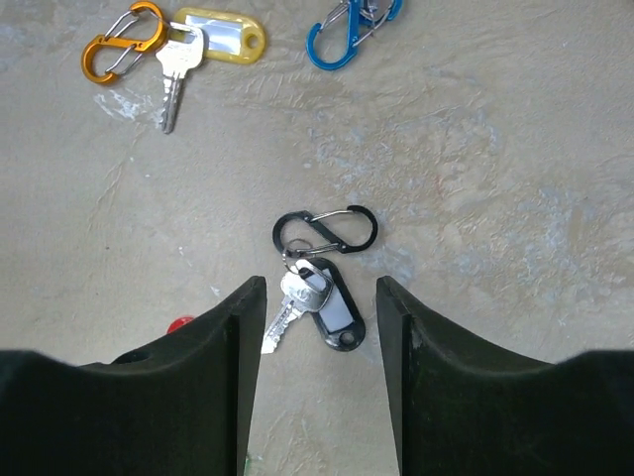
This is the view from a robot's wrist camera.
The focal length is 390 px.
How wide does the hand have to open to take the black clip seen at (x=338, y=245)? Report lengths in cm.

1.9 centimetres.

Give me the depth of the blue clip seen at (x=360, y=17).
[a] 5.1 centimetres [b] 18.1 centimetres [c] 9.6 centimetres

b

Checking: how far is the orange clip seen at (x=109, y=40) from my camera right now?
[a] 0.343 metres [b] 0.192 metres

b

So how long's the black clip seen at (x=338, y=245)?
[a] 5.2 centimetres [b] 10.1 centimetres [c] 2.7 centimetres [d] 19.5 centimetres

a

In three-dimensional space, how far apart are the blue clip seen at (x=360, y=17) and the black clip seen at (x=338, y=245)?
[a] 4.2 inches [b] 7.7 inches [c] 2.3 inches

a

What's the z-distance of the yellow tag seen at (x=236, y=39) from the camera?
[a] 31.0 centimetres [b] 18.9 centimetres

b

